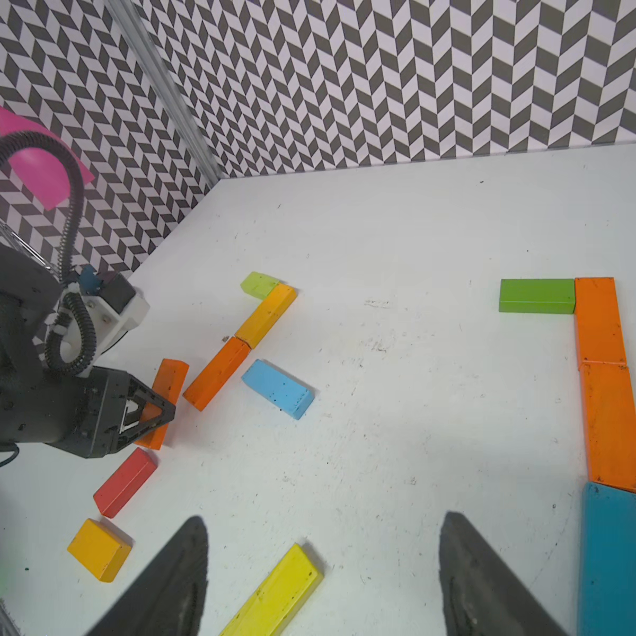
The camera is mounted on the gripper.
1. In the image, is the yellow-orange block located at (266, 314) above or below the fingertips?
above
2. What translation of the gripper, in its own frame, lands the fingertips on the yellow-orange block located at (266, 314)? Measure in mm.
left: 48, down: 94, forward: 343
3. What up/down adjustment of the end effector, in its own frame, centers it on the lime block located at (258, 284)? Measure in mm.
down: 79
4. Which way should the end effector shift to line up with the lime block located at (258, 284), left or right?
left
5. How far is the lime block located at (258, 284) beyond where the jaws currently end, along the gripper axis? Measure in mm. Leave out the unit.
403
